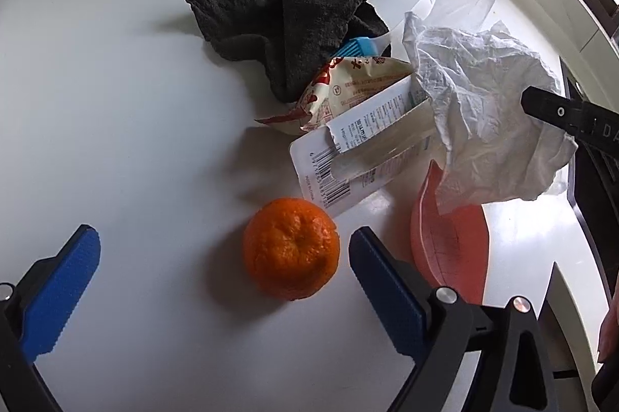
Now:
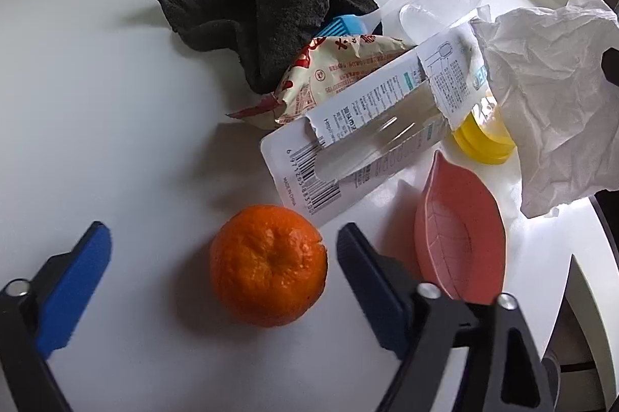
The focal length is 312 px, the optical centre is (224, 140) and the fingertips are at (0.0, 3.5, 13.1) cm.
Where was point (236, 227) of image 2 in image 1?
[270, 214]
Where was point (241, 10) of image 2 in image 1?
[268, 26]
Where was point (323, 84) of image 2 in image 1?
[339, 98]
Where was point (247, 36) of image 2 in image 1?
[275, 51]
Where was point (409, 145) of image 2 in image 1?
[409, 153]
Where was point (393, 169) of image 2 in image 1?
[394, 173]
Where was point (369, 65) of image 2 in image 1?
[378, 83]
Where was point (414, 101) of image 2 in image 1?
[415, 116]
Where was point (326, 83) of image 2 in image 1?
[341, 97]
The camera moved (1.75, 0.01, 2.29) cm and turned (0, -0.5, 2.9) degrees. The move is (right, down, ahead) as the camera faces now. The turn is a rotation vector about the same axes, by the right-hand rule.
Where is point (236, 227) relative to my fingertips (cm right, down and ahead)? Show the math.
In image 1: (270, 214)
Lens distortion: small
Corrected for the turn = (270, 214) rotated by (0, 0.5, -2.9) degrees = (276, 212)
Disparity in x = 276 - 236 = 40 px
Pixels from centre = 276 - 224 = 52 px
Depth = (focal length * move right - pixels from centre * move ahead) / disparity = (312 * 1.75 - 52 * 2.29) / 40 = (546 - 119.08) / 40 = 426.92 / 40 = 10.7 cm
Right of the camera = (x - centre x) * depth / focal length = (236 - 224) * 10.7 / 312 = 0.4 cm
Down from the camera = (y - centre y) * depth / focal length = (227 - 140) * 10.7 / 312 = 3.0 cm
Offset = (right, down, depth) - fingertips = (0.4, 3.0, 10.7) - (0.0, 3.5, 13.1) = (0.4, -0.5, -2.4) cm
Would closing now pinch that exact spot? maybe
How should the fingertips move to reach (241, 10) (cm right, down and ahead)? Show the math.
In image 1: (268, 26)
Lens distortion: small
Corrected for the turn = (268, 26) rotated by (0, 0.5, -2.9) degrees = (265, 24)
Disparity in x = 265 - 241 = 24 px
Pixels from centre = 265 - 224 = 41 px
Depth = (focal length * move right - pixels from centre * move ahead) / disparity = (312 * 1.75 - 41 * 2.29) / 24 = (546 - 93.89) / 24 = 452.11 / 24 = 18.8 cm
Right of the camera ≈ 1.1 cm
Down from the camera ≈ -8.4 cm
Offset = (right, down, depth) - fingertips = (1.1, -8.4, 18.8) - (0.0, 3.5, 13.1) = (1.1, -11.9, 5.7) cm
Would closing now pinch that exact spot? no
